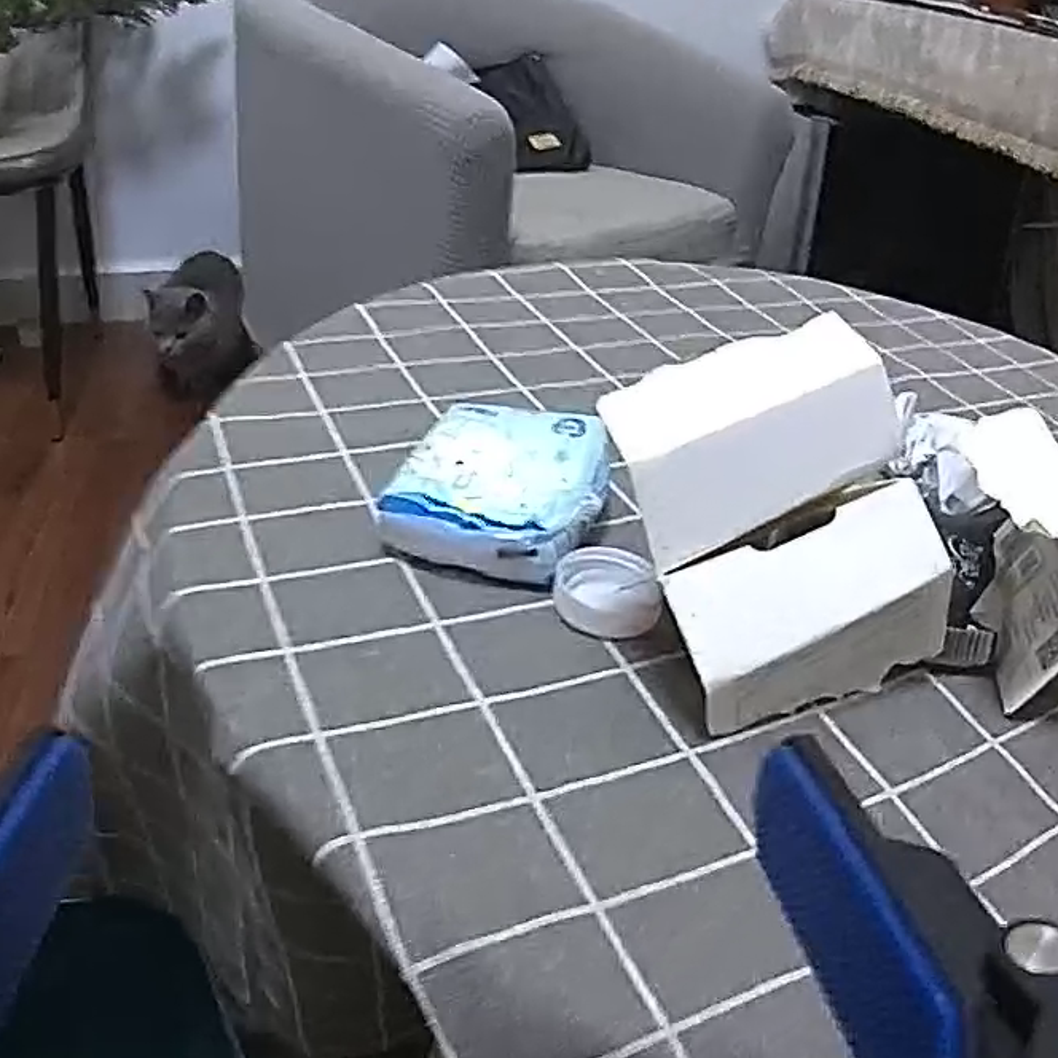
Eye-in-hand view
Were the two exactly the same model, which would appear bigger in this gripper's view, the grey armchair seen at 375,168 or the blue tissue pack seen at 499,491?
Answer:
The blue tissue pack.
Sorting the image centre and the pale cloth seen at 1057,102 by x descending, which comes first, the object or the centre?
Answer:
The object.
